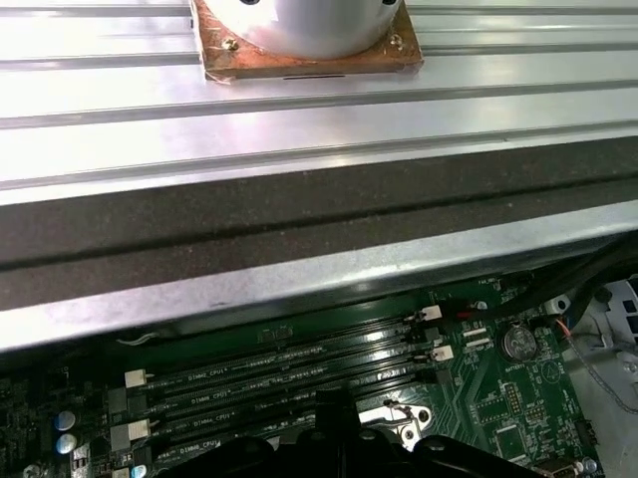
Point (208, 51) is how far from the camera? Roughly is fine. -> Looks like 0.25 metres.
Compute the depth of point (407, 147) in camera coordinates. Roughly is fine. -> 0.28 metres, roughly.
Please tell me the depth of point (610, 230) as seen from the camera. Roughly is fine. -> Depth: 0.07 metres.
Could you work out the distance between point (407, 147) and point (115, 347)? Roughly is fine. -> My estimate is 0.22 metres.
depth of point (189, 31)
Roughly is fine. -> Somewhere near 0.27 metres.
